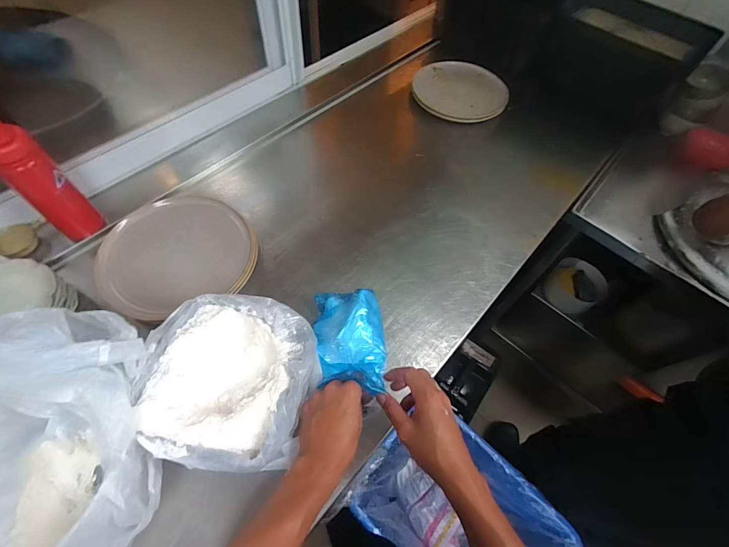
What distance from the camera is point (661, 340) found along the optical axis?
940 millimetres

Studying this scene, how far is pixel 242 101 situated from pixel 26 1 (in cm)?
95.9

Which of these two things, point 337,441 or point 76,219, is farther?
point 76,219

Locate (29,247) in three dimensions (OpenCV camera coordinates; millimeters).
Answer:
(-611, -47, 637)

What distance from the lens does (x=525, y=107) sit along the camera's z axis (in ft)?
3.449

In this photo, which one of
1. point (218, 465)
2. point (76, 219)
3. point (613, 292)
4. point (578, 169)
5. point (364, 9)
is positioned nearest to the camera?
point (218, 465)

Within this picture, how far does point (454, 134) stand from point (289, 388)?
2.474ft

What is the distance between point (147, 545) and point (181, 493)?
0.064 metres

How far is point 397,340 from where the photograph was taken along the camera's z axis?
620mm

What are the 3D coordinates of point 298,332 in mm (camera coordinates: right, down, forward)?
(-92, 83, 491)

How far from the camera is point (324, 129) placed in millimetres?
929

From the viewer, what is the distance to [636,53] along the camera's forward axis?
0.864m

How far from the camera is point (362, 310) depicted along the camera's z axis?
1.949ft

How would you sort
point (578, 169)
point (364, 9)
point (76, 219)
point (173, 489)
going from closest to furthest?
point (173, 489) → point (76, 219) → point (578, 169) → point (364, 9)

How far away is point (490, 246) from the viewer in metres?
0.721

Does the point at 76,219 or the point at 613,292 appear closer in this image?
the point at 76,219

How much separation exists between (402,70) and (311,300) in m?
0.775

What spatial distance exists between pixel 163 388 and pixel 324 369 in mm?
213

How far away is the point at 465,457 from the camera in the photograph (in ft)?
1.337

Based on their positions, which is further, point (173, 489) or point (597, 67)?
point (597, 67)

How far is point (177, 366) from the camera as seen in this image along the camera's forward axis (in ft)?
1.473

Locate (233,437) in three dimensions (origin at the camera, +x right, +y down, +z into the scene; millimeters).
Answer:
(-158, 198, 421)

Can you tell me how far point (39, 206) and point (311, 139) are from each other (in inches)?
22.87
